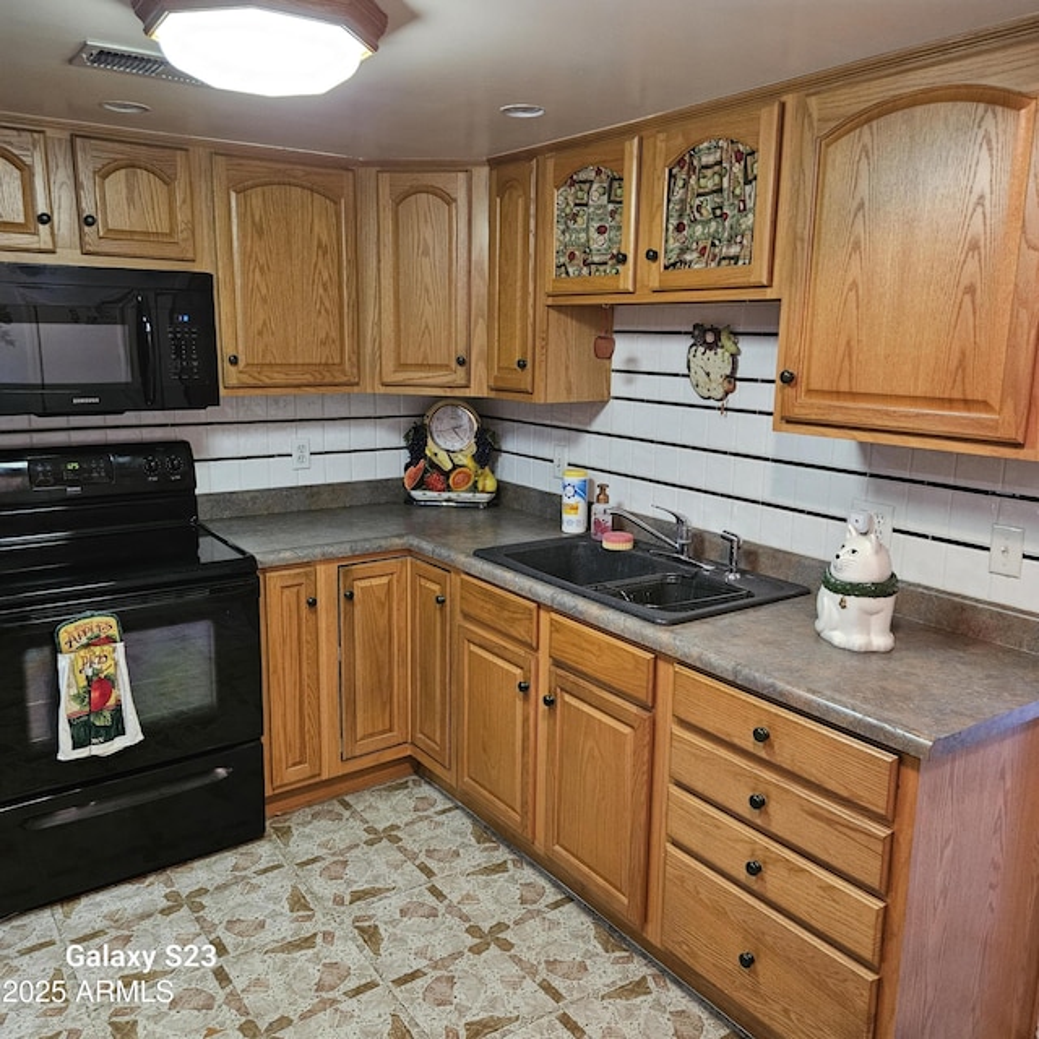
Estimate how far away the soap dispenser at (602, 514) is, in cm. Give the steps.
Edge pixels: (601, 482), (601, 539)
True size: about 18.4 cm
Size in pixels = 539 - 482 = 57 px
Focal length: about 930 px
Depth = focal length * true size / size in pixels = 930 * 18.4 / 57 = 300.2 cm
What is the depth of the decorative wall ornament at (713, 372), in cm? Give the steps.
Edge pixels: (717, 326), (707, 402)
True size: about 21.8 cm
Size in pixels = sqrt((717 - 707)^2 + (402 - 326)^2) = 77 px
Depth = focal length * true size / size in pixels = 930 * 21.8 / 77 = 263.3 cm
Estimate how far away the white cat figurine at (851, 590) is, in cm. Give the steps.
Edge pixels: (863, 512), (854, 652)
True size: about 29.4 cm
Size in pixels = sqrt((863 - 854)^2 + (652 - 512)^2) = 140 px
Depth = focal length * true size / size in pixels = 930 * 29.4 / 140 = 195.3 cm
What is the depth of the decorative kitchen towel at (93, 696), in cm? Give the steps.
Edge pixels: (86, 614), (103, 757)
True size: about 37.7 cm
Size in pixels = sqrt((103 - 86)^2 + (757 - 614)^2) = 144 px
Depth = focal length * true size / size in pixels = 930 * 37.7 / 144 = 243.5 cm
